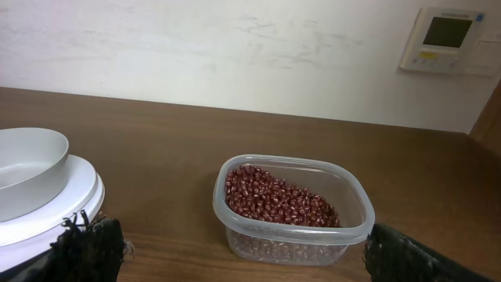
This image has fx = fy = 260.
Question: gripper has to go right for the bowl at 34,147?
Answer: no

Question: Could you tell me the side and height adjustment to line the gripper up with the container at 263,241? Roughly is fine.
Answer: The planar move that aligns the end effector with the container at 263,241 is 1 cm right and 12 cm down.

Question: How far forward is the bowl at 34,147, measured from the fingertips along where the gripper points? Roughly is fine.
Answer: Ignoring sideways offset, the bowl at 34,147 is ahead of the fingertips along the approach axis by 20 cm.

